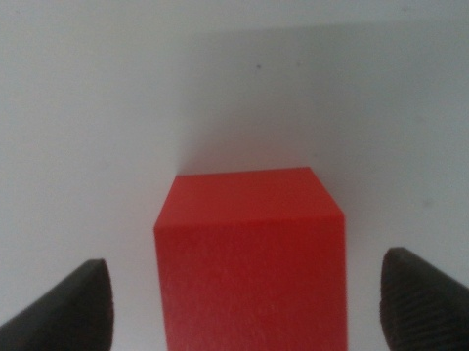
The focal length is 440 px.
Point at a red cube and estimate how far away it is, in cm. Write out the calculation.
Location: (250, 254)
Opposite edges: (157, 262), (344, 258)
Size in the image = √((344 − 157)² + (262 − 258)²) = 187 px
Real size ≈ 4.7 cm
Depth = focal length × real size / size in the image = 440 × 4.7 / 187 = 11.1 cm
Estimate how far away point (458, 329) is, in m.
0.08
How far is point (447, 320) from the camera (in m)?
0.09
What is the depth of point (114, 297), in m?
0.17
